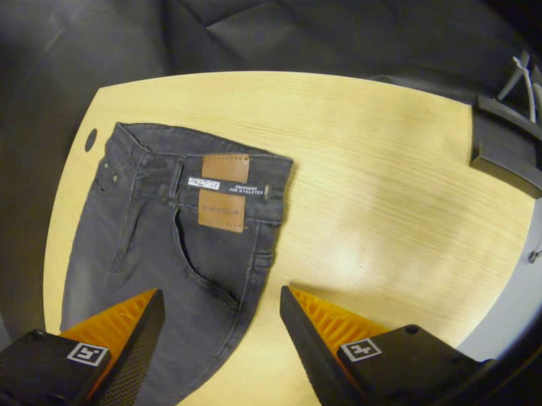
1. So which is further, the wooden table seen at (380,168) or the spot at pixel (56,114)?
The spot at pixel (56,114) is farther.
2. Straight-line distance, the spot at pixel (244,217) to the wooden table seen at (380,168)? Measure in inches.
Approximately 4 in.
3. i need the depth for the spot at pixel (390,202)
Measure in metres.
0.15 m, roughly.
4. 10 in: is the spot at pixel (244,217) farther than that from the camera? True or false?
False
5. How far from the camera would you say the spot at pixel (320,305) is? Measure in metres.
Somewhere near 0.12 m.
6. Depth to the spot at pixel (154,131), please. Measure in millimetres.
Somewhere near 236 mm.
